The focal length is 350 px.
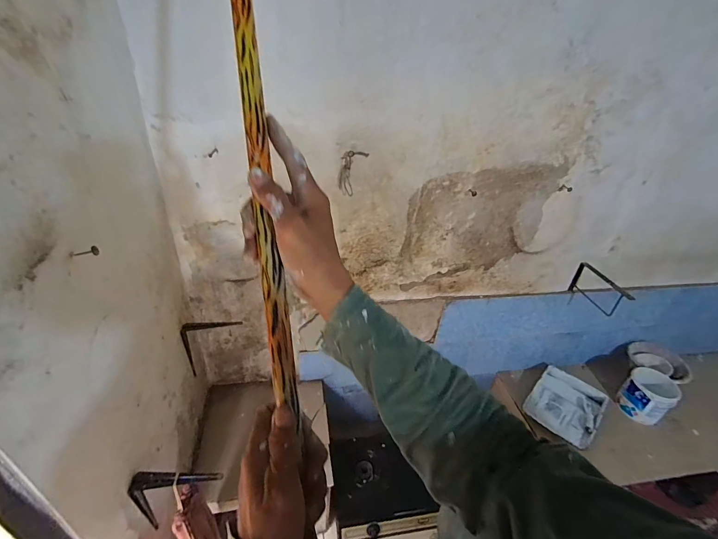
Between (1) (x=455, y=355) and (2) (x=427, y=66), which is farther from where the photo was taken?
(1) (x=455, y=355)

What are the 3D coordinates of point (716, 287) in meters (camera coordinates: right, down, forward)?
(1.746, 0.089, 1.692)

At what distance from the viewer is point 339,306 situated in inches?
12.56

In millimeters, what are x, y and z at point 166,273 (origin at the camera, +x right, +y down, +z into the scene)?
(-583, 12, 1050)

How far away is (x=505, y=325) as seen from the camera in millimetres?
1594

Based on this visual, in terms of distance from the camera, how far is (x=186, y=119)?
951 millimetres

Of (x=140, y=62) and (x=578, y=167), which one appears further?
(x=578, y=167)

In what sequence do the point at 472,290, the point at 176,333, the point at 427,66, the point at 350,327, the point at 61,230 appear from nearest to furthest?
the point at 350,327
the point at 61,230
the point at 427,66
the point at 176,333
the point at 472,290

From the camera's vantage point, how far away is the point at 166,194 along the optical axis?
1.027 metres

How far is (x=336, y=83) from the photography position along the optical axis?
95.1cm

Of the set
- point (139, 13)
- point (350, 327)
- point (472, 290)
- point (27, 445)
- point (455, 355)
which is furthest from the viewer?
point (455, 355)

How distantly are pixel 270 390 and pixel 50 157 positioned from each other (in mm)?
1252

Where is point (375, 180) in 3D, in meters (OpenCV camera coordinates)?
(0.052, -0.287, 1.113)

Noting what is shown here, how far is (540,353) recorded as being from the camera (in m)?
1.721

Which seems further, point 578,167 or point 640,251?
point 640,251

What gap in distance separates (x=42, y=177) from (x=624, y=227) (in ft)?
5.907

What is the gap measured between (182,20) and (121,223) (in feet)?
1.690

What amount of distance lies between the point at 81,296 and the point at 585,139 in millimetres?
1437

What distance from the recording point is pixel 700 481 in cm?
149.1

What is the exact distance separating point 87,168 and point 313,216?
0.593 metres

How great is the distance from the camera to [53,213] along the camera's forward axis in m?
0.551

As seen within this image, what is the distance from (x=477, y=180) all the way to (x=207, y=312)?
107.7 centimetres

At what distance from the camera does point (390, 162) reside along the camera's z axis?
3.588ft
